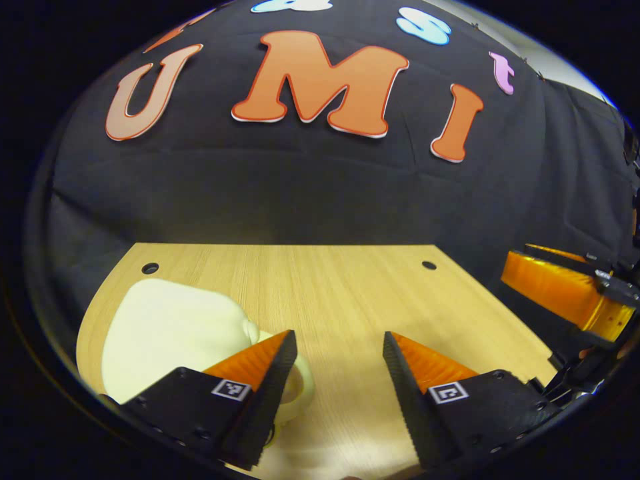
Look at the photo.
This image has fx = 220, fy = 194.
### State how much farther from the camera the wooden table at pixel (344, 287) is than the spot at (319, 117). Report lengths in centimetres.
13 cm

### Tell me the distance from the viewpoint to the spot at (437, 193). Report lengths in centimetres.
67 cm

### Find the depth of the spot at (387, 223). Report lengths in centimetres.
73 cm

### What's the distance from my viewpoint to the spot at (353, 179)? Report lengths in centimetres.
59 cm

### How far back from the lens is the spot at (447, 147)? Report lengths in centimetres.
53 cm

### Give the depth of the spot at (325, 119) relative to the camera. Report lengths in centimetres.
45 cm

### I need to know if the spot at (257, 215) is closer than 30 cm to the camera. Write 1 for yes and 0 for no.
0

